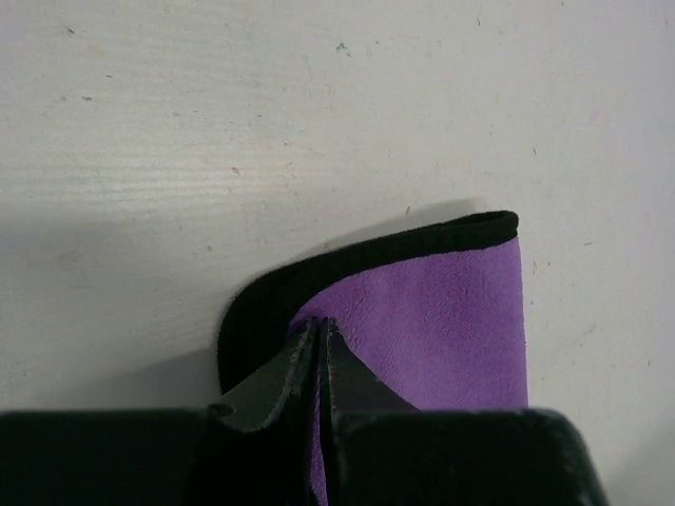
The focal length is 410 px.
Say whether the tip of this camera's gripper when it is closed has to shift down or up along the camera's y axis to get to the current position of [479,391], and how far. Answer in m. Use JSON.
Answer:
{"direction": "down", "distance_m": 0.041}

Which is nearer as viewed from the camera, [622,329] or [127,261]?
[127,261]

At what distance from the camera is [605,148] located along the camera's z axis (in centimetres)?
27.5

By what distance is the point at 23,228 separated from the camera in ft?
0.347

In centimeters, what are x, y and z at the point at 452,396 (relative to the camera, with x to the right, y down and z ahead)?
(5.0, 6.5, 19.0)

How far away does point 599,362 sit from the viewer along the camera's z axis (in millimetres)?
282

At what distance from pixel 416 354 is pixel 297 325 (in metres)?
0.059

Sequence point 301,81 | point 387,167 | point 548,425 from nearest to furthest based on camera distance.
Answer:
point 548,425
point 301,81
point 387,167

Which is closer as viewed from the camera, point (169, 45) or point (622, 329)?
point (169, 45)

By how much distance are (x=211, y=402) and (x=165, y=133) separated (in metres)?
0.087

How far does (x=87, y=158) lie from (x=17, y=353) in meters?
0.055

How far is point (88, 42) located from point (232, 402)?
10.5 centimetres

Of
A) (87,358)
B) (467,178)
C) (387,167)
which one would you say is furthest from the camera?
(467,178)

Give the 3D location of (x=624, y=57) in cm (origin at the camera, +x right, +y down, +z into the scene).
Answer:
(19.7, -14.0, 28.6)

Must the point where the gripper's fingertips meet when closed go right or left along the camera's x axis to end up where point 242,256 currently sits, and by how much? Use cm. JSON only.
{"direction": "left", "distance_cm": 2.6}

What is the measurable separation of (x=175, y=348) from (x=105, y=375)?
0.020 meters

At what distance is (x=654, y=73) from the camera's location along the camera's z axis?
0.313 m

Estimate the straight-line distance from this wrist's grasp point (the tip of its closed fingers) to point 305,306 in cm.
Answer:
0.9

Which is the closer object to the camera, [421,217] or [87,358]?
[87,358]

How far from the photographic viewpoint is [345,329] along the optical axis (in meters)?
0.156

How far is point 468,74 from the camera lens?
0.646ft

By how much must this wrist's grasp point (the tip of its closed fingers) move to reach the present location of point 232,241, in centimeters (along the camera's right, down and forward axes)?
(-2.9, -2.9, -1.2)

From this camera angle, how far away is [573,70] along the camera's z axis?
249 millimetres

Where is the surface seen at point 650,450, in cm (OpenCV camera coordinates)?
(25.2, 16.0, 33.5)

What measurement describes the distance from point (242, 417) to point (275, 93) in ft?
0.369

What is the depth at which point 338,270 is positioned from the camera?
0.503 feet

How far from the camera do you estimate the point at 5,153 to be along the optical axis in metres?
0.103
